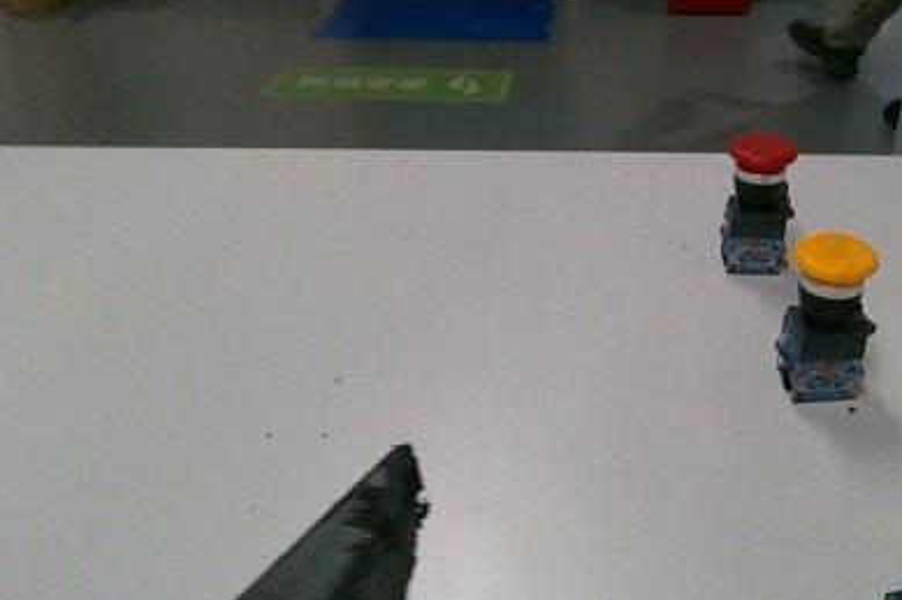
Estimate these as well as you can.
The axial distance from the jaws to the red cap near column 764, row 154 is 15.6 inches.
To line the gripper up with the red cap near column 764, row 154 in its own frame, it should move 3.7 inches to the right and 5.1 inches down.
